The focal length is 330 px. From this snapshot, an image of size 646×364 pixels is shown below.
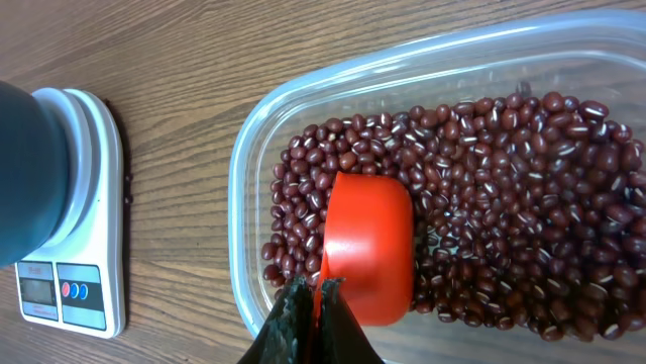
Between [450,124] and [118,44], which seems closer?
[450,124]

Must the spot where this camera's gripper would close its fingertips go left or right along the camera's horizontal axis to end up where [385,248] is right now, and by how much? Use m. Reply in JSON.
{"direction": "right", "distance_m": 0.023}

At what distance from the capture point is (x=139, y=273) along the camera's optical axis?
0.275 m

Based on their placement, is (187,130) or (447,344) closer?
(447,344)

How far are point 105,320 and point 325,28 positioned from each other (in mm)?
282

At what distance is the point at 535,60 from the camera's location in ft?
0.329

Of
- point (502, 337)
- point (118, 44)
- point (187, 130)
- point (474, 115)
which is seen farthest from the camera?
point (118, 44)

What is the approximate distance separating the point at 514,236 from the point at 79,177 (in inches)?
11.81

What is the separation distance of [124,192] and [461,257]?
281 millimetres

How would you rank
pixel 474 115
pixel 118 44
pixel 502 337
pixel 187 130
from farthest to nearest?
pixel 118 44
pixel 187 130
pixel 502 337
pixel 474 115

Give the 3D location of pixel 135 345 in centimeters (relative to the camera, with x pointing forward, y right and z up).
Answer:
(27.1, -15.4, -13.7)

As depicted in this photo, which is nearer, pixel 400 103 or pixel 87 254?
pixel 400 103

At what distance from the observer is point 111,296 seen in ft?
0.870

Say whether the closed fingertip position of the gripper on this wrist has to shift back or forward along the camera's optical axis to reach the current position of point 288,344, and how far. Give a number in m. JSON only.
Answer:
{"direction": "back", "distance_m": 0.035}

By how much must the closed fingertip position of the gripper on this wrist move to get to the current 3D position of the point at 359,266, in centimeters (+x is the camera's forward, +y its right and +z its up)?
(1.9, 1.4, 0.5)

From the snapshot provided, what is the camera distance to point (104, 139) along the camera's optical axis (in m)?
0.275

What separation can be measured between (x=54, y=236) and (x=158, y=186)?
0.310 ft

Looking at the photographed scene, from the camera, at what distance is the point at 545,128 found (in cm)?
11.9

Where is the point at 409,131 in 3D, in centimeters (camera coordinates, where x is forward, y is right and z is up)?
(14.1, 3.8, 2.1)

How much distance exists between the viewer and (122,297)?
0.274 metres

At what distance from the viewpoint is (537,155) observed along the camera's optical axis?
0.122 metres

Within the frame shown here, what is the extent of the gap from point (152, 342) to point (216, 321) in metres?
0.074

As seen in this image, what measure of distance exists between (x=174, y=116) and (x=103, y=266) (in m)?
0.134

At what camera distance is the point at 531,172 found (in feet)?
0.405

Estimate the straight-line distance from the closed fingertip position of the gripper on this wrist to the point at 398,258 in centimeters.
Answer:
3.7

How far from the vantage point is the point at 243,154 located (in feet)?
0.452

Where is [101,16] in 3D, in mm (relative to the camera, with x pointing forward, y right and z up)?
(331, -223, 166)
